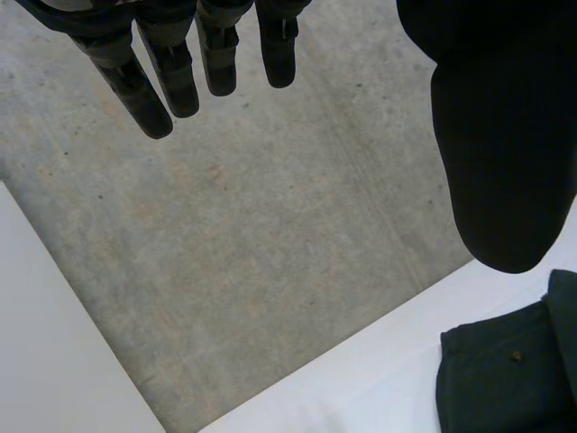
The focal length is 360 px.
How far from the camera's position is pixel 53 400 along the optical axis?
0.456 metres

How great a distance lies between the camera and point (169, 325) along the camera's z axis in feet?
2.139

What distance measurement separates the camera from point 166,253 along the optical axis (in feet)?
2.108

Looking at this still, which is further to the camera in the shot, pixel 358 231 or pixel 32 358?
pixel 358 231

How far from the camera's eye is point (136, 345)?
64.5 centimetres

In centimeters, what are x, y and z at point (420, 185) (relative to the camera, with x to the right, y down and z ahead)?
(26.4, -6.9, 71.2)

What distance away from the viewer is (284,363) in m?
0.692

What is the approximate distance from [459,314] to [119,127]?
26.76 inches

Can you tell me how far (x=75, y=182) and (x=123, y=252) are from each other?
14.6cm

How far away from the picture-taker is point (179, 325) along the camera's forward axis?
2.150 feet

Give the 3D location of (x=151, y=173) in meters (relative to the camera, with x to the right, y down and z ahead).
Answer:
(-0.247, -0.082, 0.631)

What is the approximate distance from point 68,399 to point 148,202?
32.0 cm

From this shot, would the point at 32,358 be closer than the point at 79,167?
Yes

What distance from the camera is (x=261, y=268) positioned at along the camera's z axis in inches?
26.50

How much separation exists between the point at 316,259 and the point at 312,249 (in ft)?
0.071

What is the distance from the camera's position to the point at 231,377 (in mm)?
677
